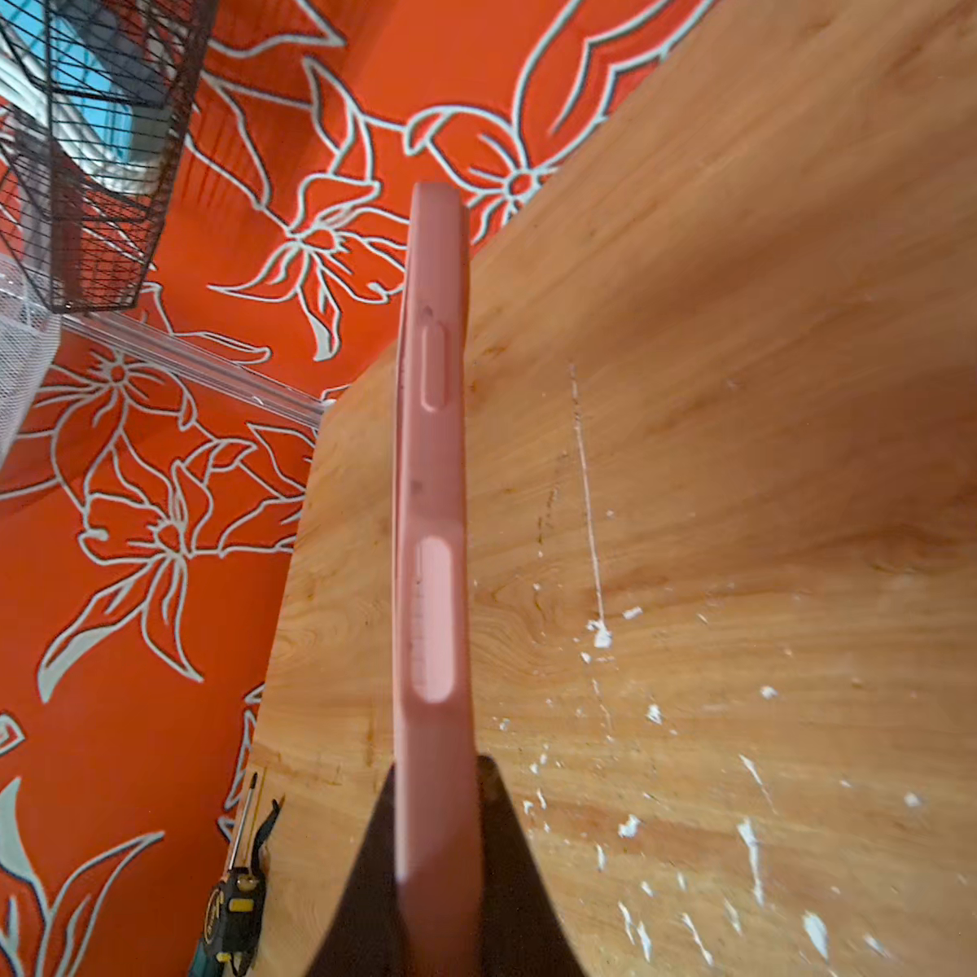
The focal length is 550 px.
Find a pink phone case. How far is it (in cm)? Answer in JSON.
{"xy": [436, 744], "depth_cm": 7.0}
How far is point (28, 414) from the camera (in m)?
0.695
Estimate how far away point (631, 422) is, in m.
0.302
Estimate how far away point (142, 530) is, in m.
0.730
